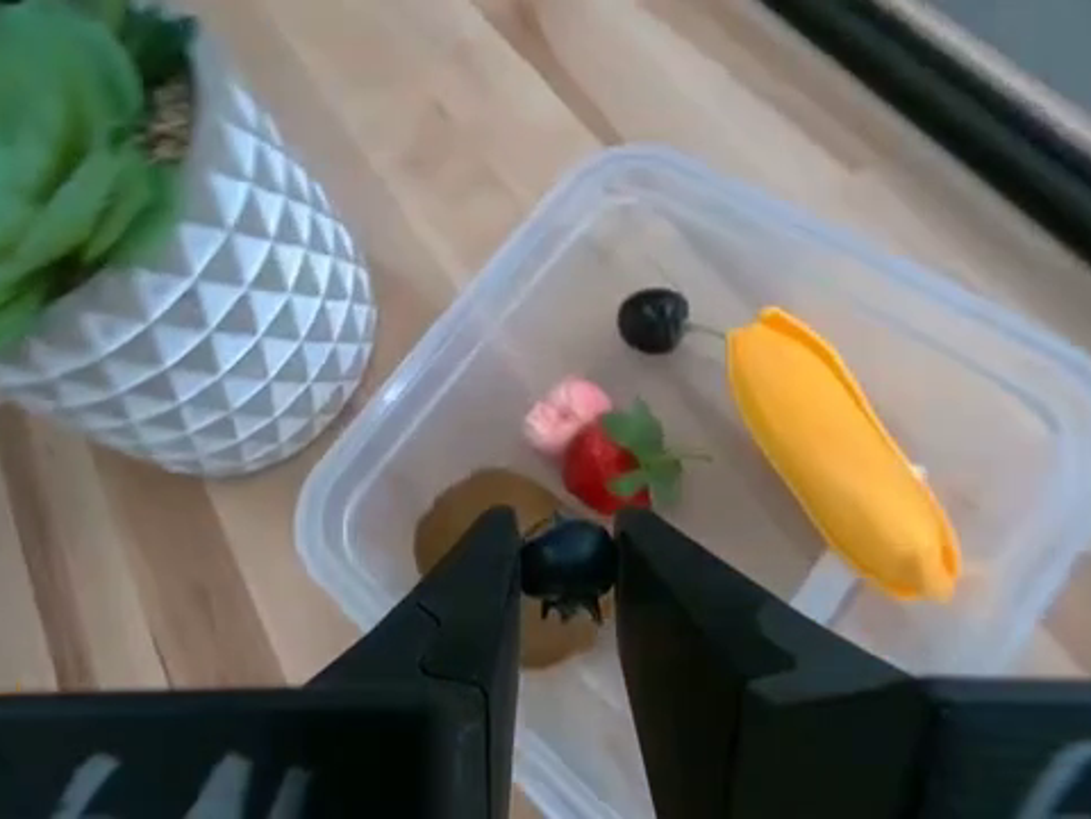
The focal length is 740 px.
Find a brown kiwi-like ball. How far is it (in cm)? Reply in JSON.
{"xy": [496, 487], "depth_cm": 23.4}
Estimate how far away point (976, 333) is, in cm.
18.9
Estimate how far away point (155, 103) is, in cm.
20.2
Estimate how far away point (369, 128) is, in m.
0.358
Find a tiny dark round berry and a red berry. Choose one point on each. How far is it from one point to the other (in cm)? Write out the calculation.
Tiny dark round berry: at (653, 317), depth ~ 26.1 cm
Red berry: at (596, 458), depth ~ 23.8 cm
Offset across the image ~ 5.4 cm
Depth offset = 26.1 - 23.8 = 2.3 cm
Straight-line distance = sqrt(offset across the image**2 + depth offset**2) = sqrt(5.4**2 + 2.3**2) = 5.9 cm
